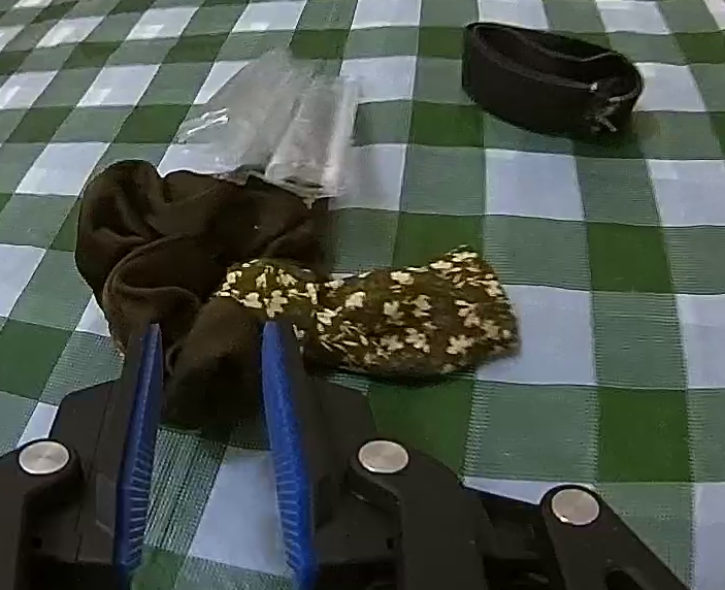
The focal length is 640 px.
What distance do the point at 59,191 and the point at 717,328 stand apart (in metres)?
0.23

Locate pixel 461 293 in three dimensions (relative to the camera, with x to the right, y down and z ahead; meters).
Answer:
(0.026, 0.000, 0.163)

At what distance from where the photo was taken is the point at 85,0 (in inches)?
12.99

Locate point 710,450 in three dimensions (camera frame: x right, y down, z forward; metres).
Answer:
(0.091, 0.042, 0.143)

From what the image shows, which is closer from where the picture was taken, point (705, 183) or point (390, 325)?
point (390, 325)

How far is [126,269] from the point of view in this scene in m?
0.14

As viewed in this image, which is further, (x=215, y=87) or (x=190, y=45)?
(x=190, y=45)

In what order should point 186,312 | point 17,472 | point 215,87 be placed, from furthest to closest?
1. point 215,87
2. point 186,312
3. point 17,472

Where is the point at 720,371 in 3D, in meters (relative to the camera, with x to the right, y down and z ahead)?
(0.100, 0.025, 0.155)

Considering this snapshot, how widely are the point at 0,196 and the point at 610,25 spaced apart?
27.7 cm

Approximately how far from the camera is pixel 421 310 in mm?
161

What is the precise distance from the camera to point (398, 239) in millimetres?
192

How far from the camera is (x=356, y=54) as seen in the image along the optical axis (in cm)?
25.8

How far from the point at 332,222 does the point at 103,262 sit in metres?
0.07

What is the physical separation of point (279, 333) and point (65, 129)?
18.8 centimetres

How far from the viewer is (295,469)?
0.279 ft

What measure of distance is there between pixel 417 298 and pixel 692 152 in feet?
0.41

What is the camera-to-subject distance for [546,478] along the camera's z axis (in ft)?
0.47

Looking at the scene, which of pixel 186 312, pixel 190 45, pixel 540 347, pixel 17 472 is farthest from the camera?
pixel 190 45

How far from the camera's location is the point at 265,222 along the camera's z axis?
6.74 inches

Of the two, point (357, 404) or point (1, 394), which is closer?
point (357, 404)

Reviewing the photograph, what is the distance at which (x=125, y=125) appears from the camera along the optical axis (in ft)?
0.80

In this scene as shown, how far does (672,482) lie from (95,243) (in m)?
0.16
